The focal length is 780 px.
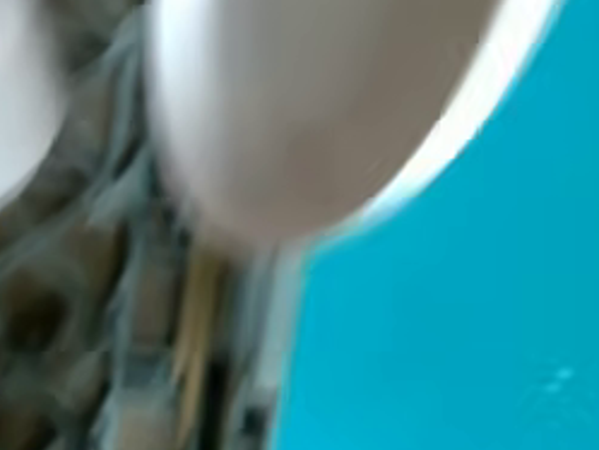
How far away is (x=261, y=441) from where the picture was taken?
0.827ft

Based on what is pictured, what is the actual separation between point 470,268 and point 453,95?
21.8cm

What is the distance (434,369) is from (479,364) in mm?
23

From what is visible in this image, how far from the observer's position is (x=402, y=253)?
35.3cm

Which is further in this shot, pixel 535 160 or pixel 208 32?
pixel 535 160

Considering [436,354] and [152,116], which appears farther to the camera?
[436,354]

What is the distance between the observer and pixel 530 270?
36.7cm

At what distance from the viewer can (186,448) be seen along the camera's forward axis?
0.339 meters

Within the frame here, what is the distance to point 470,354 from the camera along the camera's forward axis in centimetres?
36.8

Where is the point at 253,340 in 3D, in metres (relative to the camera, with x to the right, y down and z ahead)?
(-0.014, 0.036, 0.245)

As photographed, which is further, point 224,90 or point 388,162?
point 224,90

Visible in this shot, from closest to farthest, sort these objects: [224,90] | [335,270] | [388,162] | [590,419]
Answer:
[388,162] → [224,90] → [335,270] → [590,419]

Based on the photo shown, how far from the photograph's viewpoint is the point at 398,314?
357 millimetres

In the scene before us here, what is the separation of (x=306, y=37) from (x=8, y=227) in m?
0.164

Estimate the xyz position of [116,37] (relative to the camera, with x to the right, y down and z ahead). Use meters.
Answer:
(-0.072, -0.074, 0.311)

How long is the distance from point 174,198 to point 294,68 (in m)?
0.121

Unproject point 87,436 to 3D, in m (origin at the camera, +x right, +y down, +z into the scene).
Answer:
(-0.091, 0.091, 0.333)

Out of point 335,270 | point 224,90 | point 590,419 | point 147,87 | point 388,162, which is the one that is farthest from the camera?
point 590,419

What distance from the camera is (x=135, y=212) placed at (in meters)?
0.323

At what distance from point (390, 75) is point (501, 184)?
0.192 metres

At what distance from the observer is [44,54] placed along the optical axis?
0.242m

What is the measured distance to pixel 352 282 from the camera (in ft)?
1.150

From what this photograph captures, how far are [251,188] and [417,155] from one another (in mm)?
73
